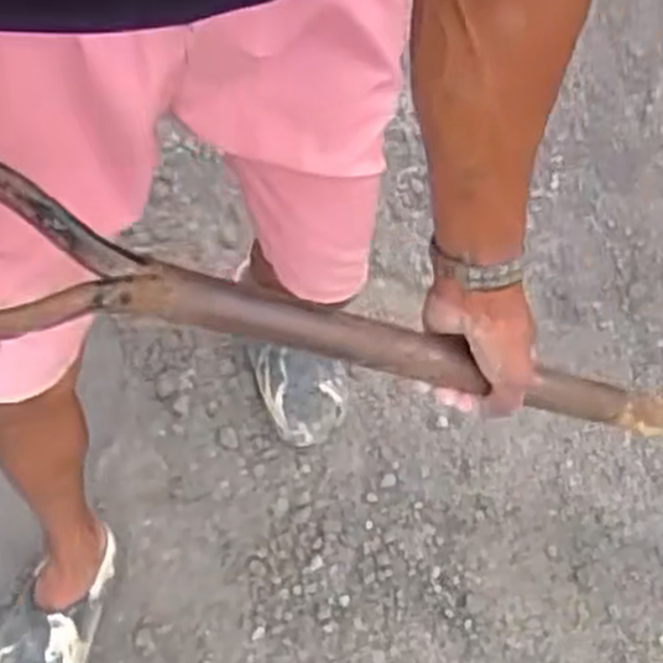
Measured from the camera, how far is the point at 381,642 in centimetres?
118.5

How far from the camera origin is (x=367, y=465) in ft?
4.202

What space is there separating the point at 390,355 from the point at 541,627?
701 millimetres

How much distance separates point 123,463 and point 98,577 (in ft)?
0.578

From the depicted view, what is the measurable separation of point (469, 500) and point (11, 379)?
70.1 cm

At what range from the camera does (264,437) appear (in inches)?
50.87

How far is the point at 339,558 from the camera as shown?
48.37 inches

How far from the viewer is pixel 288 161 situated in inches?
28.13

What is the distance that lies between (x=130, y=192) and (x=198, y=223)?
2.328ft

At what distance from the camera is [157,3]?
1.692 ft

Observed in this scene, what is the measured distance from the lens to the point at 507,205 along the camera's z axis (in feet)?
1.923

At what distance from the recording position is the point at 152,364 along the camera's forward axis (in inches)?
52.33

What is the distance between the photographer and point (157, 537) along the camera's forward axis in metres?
1.237

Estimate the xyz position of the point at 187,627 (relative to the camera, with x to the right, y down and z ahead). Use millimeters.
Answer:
(-186, 382, 1183)

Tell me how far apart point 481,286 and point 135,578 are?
2.522ft

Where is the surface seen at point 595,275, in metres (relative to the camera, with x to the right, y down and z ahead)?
(0.385, -0.077, 1.401)

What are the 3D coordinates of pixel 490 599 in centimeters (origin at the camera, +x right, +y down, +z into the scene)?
(21.0, 35.5, 121.6)
